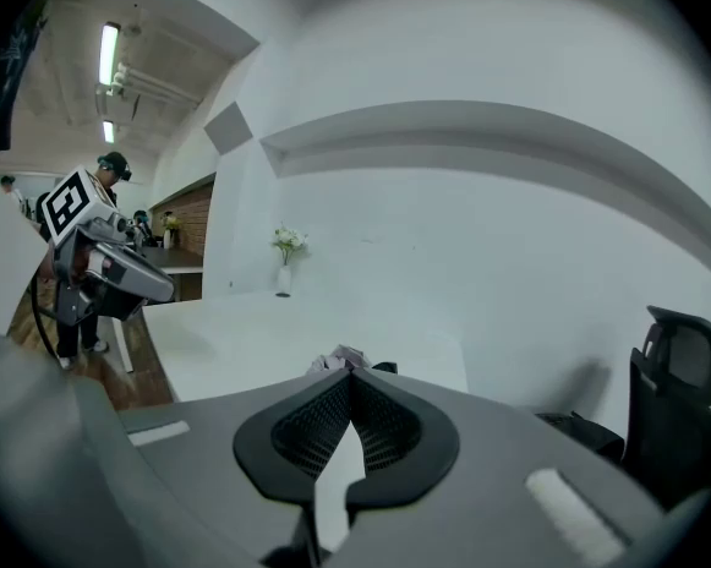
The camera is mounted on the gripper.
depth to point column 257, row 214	0.829 m.
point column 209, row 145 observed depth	1.091 m.
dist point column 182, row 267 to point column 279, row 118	1.208 m.
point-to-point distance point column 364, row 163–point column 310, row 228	0.351 m.
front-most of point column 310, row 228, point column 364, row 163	Point column 364, row 163.
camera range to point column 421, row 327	0.601 m.
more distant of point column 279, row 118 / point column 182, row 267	Point column 182, row 267.
